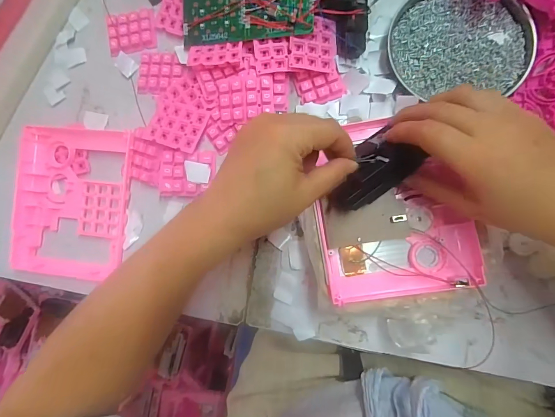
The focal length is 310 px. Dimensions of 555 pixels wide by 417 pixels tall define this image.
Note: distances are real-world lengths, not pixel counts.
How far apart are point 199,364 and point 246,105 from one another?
71.3 cm

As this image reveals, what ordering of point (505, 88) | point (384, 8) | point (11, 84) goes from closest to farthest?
point (505, 88)
point (384, 8)
point (11, 84)

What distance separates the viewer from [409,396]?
0.30 metres

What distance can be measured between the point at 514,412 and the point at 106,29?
2.124 ft

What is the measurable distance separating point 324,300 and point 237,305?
9.3 centimetres

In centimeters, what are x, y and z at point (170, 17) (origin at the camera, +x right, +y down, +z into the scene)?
(-12.5, -22.2, 35.6)

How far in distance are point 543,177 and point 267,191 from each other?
0.565 ft

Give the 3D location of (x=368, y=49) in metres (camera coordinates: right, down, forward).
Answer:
(0.099, -0.174, 0.337)

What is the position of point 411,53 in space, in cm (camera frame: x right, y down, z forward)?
(14.3, -16.6, 33.0)

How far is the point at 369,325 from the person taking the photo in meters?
0.32

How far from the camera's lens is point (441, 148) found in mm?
213

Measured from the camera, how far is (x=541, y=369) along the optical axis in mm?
303

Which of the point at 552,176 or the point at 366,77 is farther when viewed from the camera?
the point at 366,77

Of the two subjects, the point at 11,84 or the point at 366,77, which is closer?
the point at 366,77

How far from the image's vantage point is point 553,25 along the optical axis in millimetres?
306

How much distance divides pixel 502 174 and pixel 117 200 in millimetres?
356

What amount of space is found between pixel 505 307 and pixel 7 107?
60.8 cm

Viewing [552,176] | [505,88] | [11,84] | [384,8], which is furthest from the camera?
[11,84]

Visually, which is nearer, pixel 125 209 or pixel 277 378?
pixel 125 209

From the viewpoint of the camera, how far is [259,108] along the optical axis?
324 mm

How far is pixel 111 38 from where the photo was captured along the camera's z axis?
0.37m

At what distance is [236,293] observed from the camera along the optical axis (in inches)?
13.05

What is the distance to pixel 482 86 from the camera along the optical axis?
31.1cm
